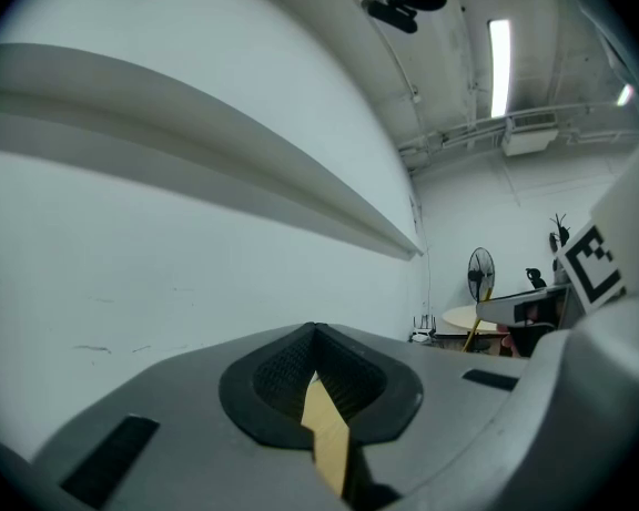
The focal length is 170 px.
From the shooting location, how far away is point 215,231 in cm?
36.1

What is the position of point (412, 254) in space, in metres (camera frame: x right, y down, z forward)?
(1.344, -0.005, 2.283)

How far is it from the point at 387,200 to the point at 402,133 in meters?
1.96

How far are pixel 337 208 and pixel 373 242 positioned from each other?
492mm

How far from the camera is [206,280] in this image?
1.106ft

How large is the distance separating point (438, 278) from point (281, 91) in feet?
10.13

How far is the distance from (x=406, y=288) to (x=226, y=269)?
6.512 ft

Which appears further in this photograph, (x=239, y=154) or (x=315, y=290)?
(x=315, y=290)

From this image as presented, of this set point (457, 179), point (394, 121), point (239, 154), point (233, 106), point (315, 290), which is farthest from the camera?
point (457, 179)

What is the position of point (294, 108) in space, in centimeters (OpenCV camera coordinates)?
(-6.7, -43.1, 38.3)

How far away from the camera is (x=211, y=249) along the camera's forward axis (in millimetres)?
350

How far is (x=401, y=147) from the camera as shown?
236.3cm

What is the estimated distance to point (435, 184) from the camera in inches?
111.00

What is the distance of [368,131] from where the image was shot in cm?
104.1

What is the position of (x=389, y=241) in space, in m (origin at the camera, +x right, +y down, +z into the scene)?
(0.659, -0.130, 1.507)

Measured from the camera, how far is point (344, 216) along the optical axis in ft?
2.83

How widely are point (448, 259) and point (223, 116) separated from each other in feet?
10.63

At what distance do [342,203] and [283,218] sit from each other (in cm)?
31.6

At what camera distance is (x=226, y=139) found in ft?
1.04

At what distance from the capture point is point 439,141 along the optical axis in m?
2.13

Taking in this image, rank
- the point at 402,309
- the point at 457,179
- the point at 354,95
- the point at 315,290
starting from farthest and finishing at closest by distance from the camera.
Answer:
the point at 457,179
the point at 402,309
the point at 354,95
the point at 315,290

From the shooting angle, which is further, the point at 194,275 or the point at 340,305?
the point at 340,305

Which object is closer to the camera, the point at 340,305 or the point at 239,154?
the point at 239,154
